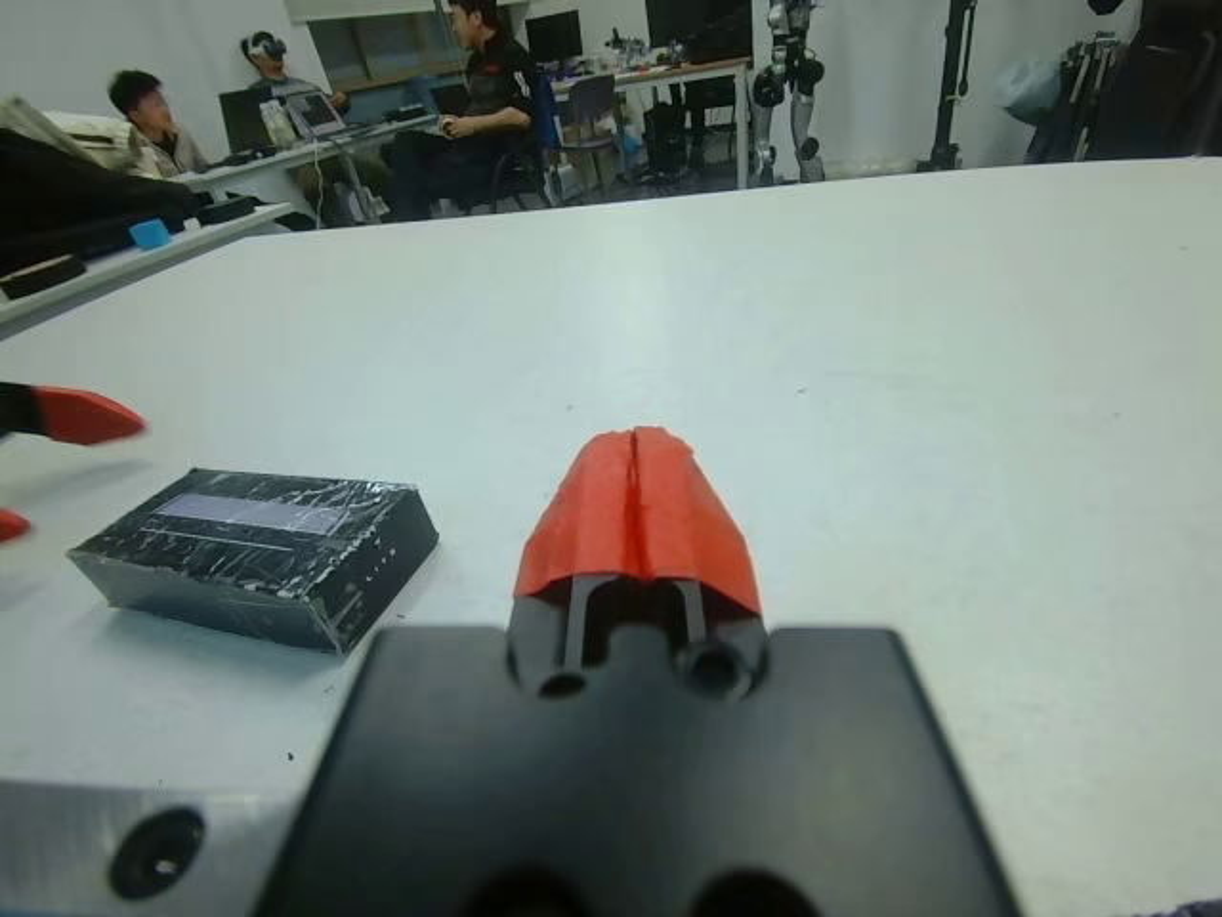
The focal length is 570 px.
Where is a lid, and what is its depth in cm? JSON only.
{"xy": [258, 551], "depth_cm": 18.3}
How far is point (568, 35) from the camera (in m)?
2.85
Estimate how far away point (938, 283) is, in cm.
32.3
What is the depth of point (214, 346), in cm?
43.4
